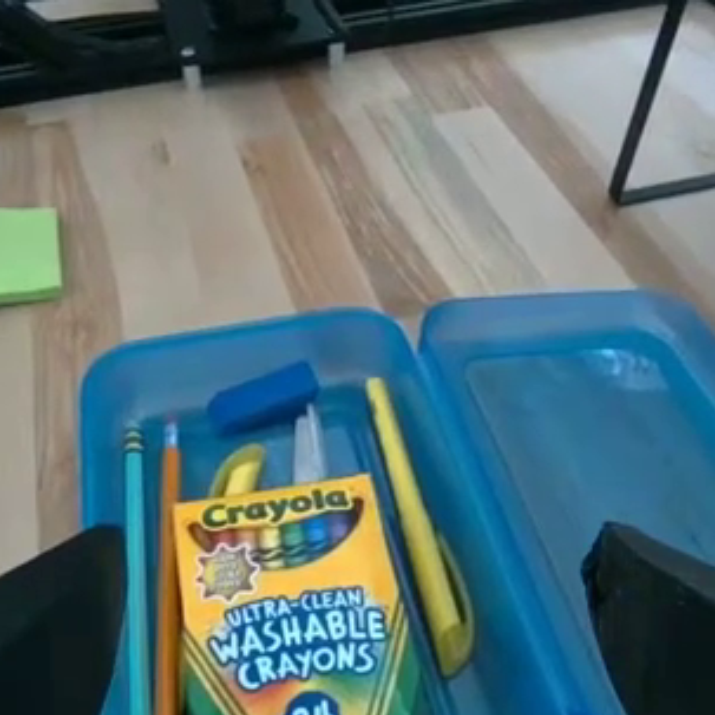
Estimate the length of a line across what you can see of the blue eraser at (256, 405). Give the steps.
True size ≈ 5.1 cm
Edge pixels: (211, 423), (317, 383)
Size in the image = sqrt((317 - 211)^2 + (423 - 383)^2) = 113 px
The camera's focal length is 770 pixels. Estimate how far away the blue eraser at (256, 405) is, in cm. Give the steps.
Depth = focal length * true size / size in the image = 770 * 5.1 / 113 = 34.8 cm
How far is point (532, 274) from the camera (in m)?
0.414
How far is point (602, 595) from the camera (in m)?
0.100
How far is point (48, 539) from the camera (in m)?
0.319
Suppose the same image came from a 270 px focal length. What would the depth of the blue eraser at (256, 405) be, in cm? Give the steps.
Depth = focal length * true size / size in the image = 270 * 5.1 / 113 = 12.2 cm
